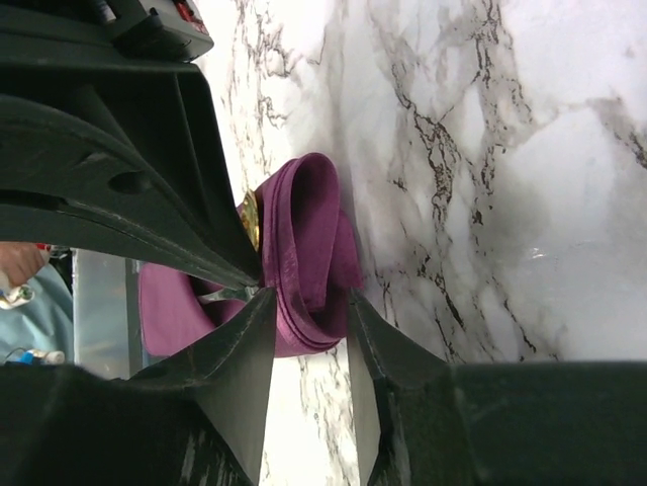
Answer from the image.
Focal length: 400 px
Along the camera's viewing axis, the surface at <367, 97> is 0.170 m out.
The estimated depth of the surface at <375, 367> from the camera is 0.078 m.
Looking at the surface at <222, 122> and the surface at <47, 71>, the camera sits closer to the surface at <47, 71>.
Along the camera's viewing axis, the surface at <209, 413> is 0.065 m out.
